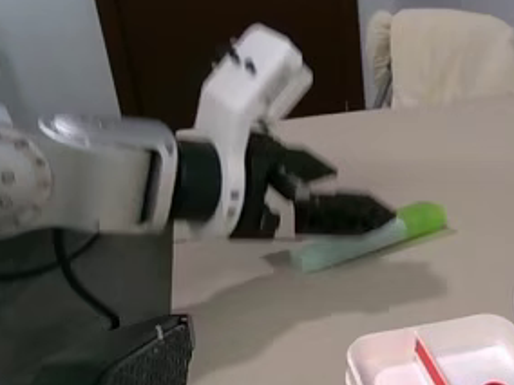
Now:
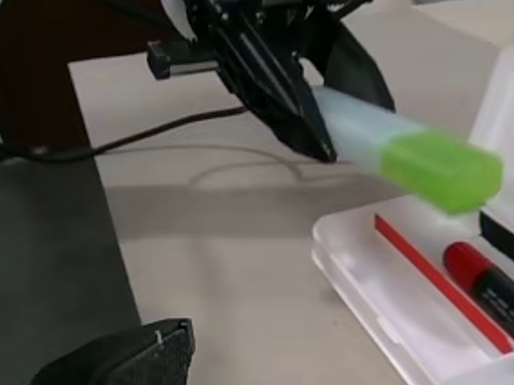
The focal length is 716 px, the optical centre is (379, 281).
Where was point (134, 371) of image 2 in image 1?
on the gripper
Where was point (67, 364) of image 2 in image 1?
on the gripper
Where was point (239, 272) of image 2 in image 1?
out of view
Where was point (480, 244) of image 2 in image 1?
out of view
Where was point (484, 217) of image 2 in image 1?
out of view
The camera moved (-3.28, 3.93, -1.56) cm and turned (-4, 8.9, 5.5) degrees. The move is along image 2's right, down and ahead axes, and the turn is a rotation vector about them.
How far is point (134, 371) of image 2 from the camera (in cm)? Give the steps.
Match in image 1: it moves with the camera, so can't triangulate
Estimated depth ≈ 8.1 cm
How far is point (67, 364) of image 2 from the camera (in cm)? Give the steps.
Match in image 1: it moves with the camera, so can't triangulate
Estimated depth ≈ 7.7 cm
